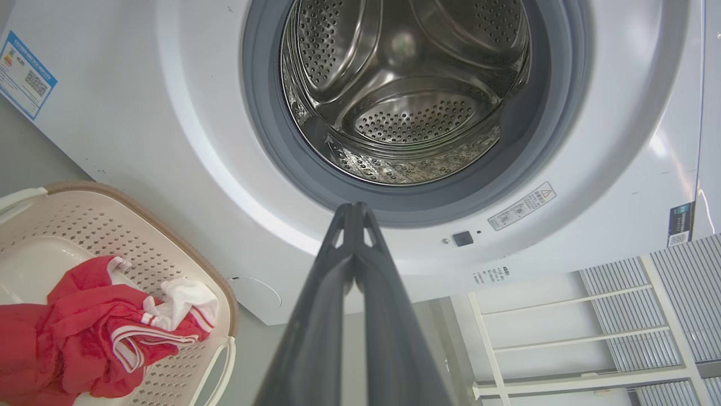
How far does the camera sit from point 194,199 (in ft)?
1.30

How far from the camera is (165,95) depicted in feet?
1.00

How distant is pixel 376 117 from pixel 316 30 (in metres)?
0.24

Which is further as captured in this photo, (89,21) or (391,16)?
(391,16)

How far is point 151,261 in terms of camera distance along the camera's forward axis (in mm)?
406

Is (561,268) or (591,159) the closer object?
(591,159)

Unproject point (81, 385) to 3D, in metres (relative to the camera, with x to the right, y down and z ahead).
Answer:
(-0.329, 0.227, 0.307)

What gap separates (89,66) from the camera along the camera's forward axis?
29.8 centimetres

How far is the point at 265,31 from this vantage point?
0.27 metres

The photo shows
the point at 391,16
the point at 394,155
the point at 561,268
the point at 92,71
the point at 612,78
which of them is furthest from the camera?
the point at 394,155

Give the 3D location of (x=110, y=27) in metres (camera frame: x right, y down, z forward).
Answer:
(-0.253, -0.172, 0.269)

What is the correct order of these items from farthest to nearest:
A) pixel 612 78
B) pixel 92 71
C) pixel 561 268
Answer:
pixel 561 268
pixel 92 71
pixel 612 78

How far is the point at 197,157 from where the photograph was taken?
0.35 m

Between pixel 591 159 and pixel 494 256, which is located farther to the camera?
pixel 494 256

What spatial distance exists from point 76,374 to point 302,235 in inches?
12.13

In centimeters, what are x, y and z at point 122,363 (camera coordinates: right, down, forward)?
(-28.5, 20.4, 31.9)

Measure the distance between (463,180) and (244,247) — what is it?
0.35 meters

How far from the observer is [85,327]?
0.30 m

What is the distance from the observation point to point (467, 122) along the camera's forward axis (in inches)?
27.29

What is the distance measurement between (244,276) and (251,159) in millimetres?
242

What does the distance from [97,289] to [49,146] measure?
247 millimetres

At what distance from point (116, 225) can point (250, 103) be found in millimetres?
255

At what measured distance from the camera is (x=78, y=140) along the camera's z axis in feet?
1.21
